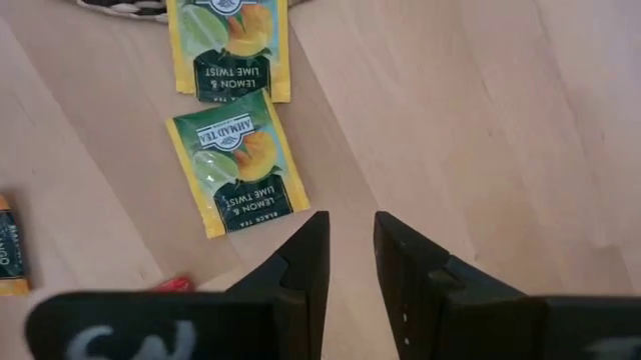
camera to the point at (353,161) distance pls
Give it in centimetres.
20.2

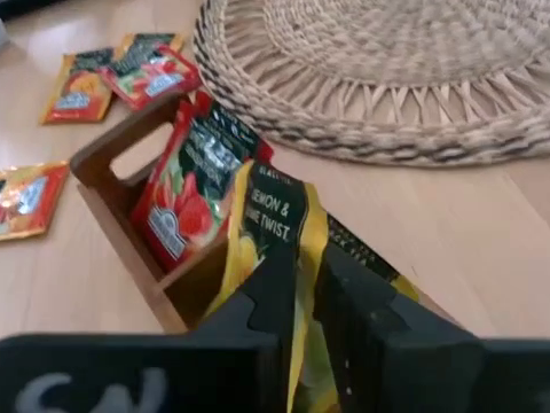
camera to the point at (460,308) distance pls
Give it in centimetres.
17.0

